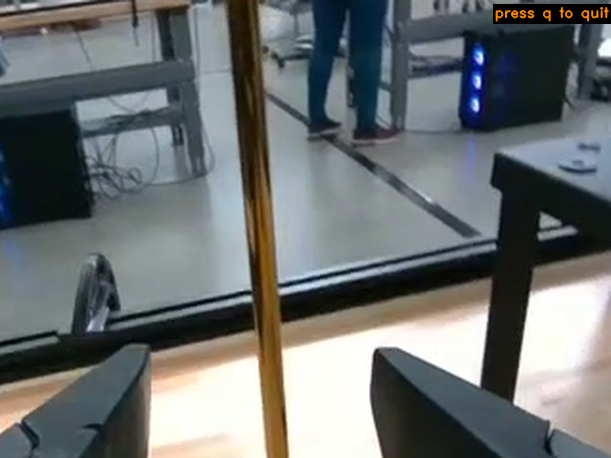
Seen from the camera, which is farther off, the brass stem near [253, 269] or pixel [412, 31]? Farther: pixel [412, 31]
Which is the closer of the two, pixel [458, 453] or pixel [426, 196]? Pixel [458, 453] is closest.
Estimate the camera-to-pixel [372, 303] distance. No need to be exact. About 40 centimetres from the camera.
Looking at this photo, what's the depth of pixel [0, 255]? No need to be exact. I'd estimate 242 centimetres.
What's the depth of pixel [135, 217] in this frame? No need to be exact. 272 centimetres, roughly.
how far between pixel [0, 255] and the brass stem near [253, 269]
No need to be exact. Looks like 260 centimetres.
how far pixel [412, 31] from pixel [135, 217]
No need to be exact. Estimated: 172 centimetres.
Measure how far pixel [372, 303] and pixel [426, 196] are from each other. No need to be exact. It's about 246 centimetres.
